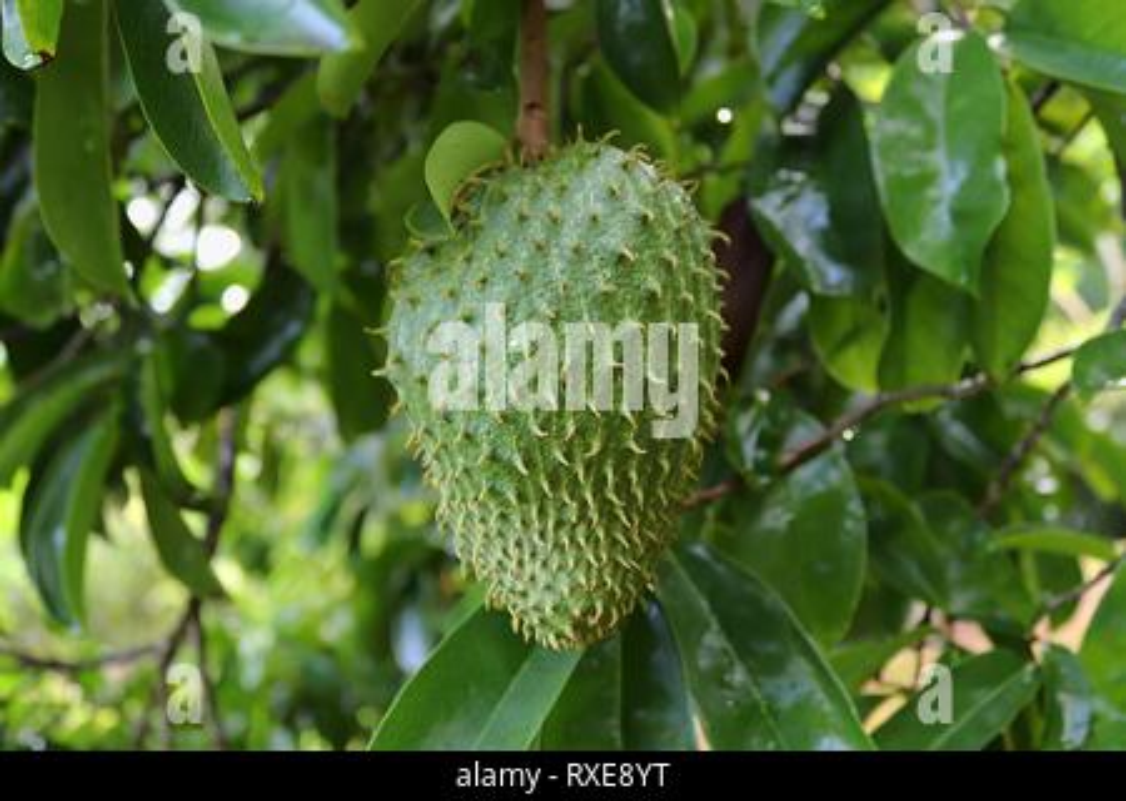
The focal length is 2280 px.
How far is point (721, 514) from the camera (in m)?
1.064
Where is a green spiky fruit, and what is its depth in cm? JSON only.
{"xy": [539, 454], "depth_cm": 84.0}
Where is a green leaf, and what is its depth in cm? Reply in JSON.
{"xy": [1017, 251], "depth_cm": 95.8}
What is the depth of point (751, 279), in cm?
109.4
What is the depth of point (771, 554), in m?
1.010
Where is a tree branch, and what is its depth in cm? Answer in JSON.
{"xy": [894, 399], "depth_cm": 101.8}
